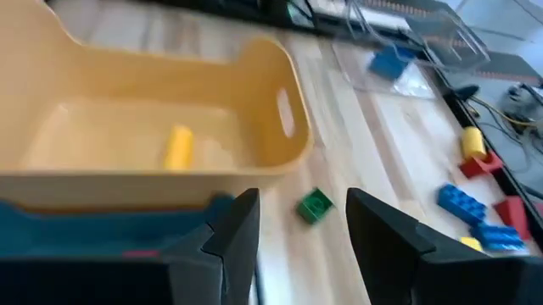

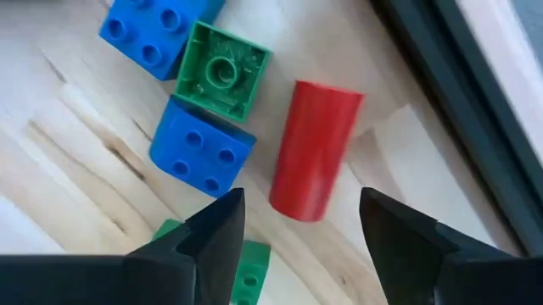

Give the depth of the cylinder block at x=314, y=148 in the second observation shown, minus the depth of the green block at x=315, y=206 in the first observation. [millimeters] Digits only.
-212
